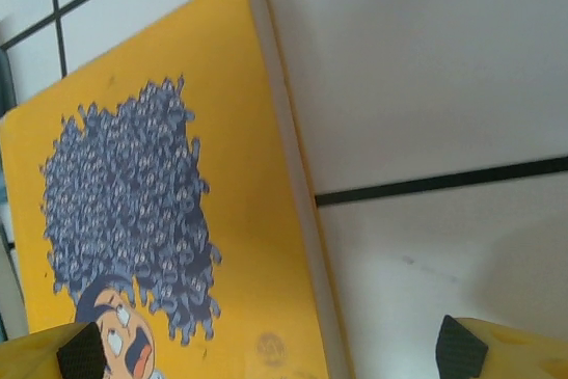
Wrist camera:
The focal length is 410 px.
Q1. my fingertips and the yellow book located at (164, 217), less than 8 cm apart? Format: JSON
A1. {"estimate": true}

